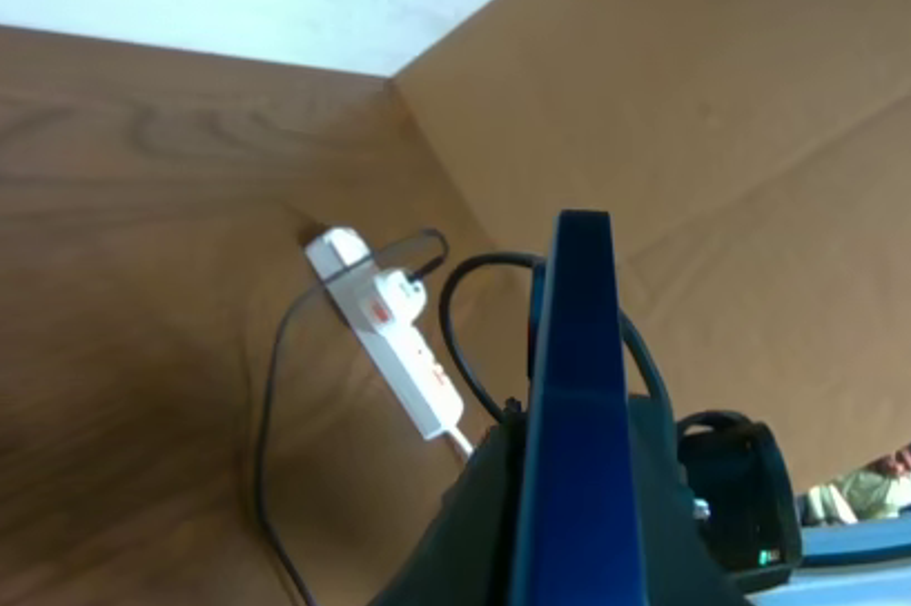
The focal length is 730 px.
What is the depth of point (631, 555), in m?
0.061
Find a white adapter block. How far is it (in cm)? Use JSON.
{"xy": [379, 299], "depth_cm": 62.2}
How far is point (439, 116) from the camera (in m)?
1.066
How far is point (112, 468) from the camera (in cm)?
38.2
